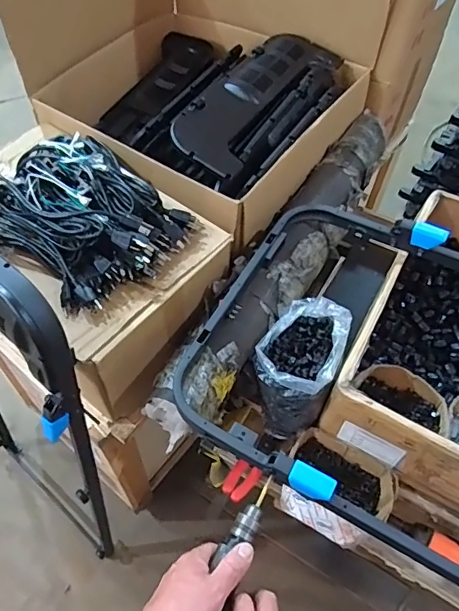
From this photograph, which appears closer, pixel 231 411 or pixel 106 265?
pixel 106 265

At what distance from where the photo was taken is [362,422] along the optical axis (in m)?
0.78

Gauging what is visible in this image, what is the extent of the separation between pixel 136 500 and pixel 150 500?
0.13 metres

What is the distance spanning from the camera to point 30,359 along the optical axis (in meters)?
0.64

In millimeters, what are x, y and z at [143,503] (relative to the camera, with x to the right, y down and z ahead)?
(-258, 593, 1411)

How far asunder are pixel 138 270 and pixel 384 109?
0.80 metres

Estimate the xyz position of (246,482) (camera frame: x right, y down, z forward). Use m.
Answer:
(0.028, 0.308, 0.835)

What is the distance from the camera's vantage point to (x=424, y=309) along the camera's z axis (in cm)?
101.9

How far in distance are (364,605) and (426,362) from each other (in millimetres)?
802

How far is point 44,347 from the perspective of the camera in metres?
0.62

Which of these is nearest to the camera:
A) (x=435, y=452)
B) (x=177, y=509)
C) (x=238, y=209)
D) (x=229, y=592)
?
(x=229, y=592)

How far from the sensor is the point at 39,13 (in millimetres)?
961

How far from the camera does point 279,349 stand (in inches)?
33.16

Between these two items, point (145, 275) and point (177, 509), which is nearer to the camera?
point (145, 275)

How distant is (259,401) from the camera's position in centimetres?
87.6

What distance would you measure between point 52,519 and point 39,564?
125 mm

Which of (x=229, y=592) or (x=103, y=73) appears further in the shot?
(x=103, y=73)

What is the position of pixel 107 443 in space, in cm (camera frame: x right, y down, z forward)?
(-24.8, 28.1, 95.1)

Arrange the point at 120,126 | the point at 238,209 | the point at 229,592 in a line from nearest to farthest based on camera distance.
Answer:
the point at 229,592 → the point at 238,209 → the point at 120,126

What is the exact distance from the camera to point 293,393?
793mm

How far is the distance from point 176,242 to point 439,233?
447 mm

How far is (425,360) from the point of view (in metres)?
0.98

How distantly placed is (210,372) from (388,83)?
0.83 m
